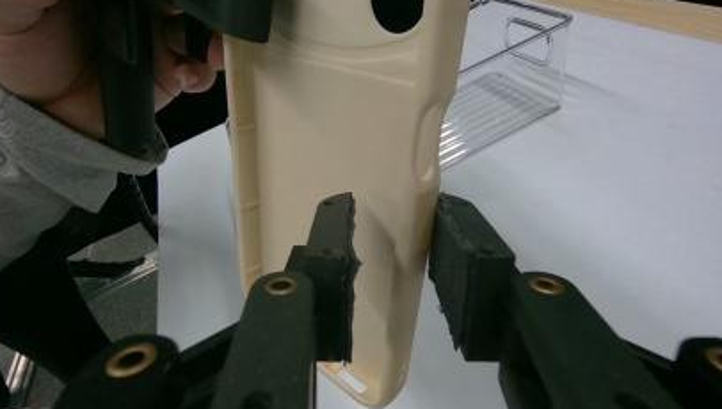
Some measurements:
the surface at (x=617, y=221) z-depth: 9.0 in.
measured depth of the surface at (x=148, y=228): 13.8 in.
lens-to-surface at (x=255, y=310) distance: 2.4 in.
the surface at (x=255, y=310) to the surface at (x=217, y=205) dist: 12.4 in.
